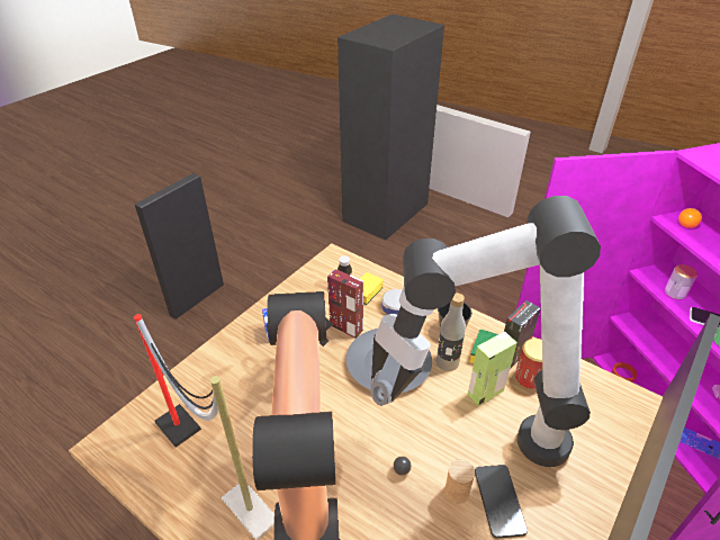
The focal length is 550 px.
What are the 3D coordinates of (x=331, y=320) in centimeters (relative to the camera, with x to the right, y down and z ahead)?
(-7.9, 13.8, 151.3)

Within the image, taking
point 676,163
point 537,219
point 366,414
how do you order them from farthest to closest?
point 676,163 > point 366,414 > point 537,219

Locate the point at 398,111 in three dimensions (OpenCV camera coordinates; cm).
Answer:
(18.9, -77.0, 268.3)

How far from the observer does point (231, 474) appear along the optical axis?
119.4 cm

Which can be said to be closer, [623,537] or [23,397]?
[623,537]

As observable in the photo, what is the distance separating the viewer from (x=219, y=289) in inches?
110.53

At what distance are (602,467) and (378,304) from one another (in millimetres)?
701

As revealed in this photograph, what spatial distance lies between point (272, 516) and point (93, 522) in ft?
3.77

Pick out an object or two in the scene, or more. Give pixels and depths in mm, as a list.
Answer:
- phone [500,502]: 1137 mm
- bottle [451,335]: 1324 mm
- box [491,368]: 1248 mm

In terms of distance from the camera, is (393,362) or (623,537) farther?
(393,362)

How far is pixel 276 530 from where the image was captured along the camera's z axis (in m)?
0.91

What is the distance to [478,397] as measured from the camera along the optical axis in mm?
1312

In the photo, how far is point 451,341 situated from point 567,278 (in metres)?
0.49

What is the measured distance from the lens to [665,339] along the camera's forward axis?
7.185ft

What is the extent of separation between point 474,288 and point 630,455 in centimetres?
161.6

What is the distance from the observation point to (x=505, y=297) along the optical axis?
2761mm

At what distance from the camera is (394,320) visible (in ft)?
3.57

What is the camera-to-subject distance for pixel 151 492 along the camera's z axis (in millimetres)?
1163
